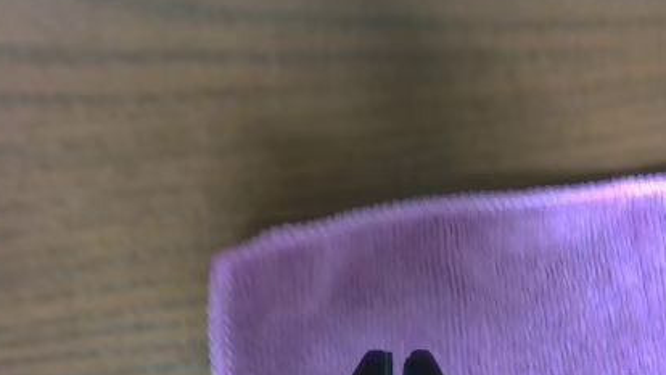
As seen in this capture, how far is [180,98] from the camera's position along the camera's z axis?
16.6 cm

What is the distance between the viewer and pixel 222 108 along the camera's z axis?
0.166 metres

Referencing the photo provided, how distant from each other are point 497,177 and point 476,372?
0.060m

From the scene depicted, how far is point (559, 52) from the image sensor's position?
0.171 m

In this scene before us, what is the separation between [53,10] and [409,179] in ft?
0.400

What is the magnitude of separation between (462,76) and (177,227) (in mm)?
100

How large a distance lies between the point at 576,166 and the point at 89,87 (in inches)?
6.06

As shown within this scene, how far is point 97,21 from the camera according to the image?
0.172 metres

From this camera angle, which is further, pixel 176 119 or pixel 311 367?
pixel 176 119

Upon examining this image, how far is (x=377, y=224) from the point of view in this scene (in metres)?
0.151

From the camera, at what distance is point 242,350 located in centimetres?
14.2

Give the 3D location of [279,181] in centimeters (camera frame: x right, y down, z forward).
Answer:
(-1.6, -0.2, 16.1)

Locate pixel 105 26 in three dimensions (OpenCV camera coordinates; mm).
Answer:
(-70, -50, 171)

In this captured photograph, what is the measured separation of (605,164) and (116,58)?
0.521ft

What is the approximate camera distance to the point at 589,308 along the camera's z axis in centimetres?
15.1

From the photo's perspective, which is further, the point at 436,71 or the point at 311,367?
the point at 436,71

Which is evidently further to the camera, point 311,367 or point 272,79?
point 272,79

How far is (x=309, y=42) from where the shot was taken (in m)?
0.171

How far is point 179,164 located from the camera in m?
0.162

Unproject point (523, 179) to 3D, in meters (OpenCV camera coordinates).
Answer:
(0.061, -0.003, 0.161)

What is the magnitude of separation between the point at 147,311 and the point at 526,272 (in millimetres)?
111
